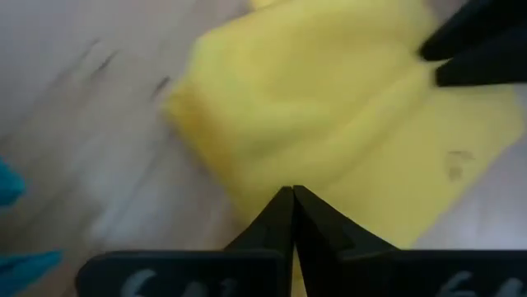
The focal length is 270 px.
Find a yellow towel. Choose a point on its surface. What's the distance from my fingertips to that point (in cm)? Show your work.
Where the fingertips would meet: pixel (290, 197), depth ≈ 11.0 cm
Yellow towel: pixel (308, 106), depth ≈ 13.1 cm
Forward = object depth - fingertip depth = 13.1 - 11.0 = 2.1 cm
Right of the fingertips ≈ 1.1 cm
Down from the fingertips ≈ -4.1 cm
Distance = √(forward² + right² + down²) = √(2.1² + 1.1² + (-4.1)²) = 4.7 cm
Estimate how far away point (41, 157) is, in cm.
10.6
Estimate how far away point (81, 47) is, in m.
0.122
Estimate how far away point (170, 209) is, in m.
0.111
